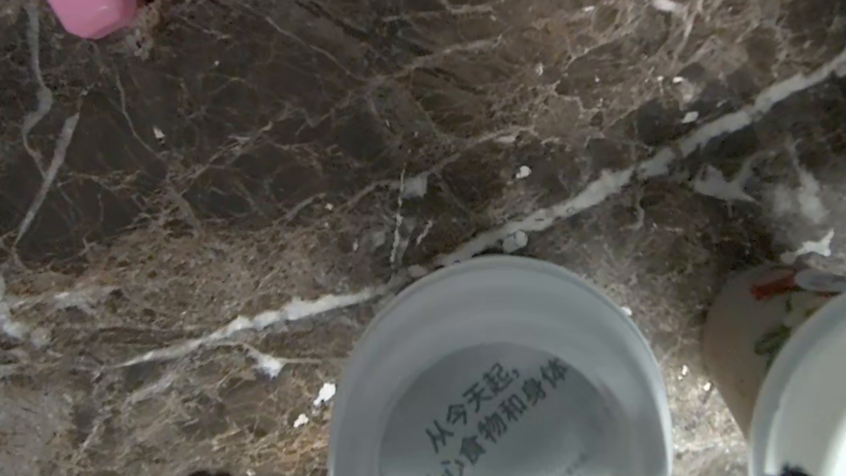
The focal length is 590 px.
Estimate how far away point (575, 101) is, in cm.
18.3
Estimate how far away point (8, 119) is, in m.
0.182
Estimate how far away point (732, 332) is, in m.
0.165
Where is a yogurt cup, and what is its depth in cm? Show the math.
Position in the image: (498, 447)
Opposite edges: (329, 456), (672, 456)
Size in the image = 672 - 329 = 343 px
Physical size ~ 6.6 cm
Distance from the camera = focal length * physical size / size in the image = 590 * 6.6 / 343 = 11.4 cm
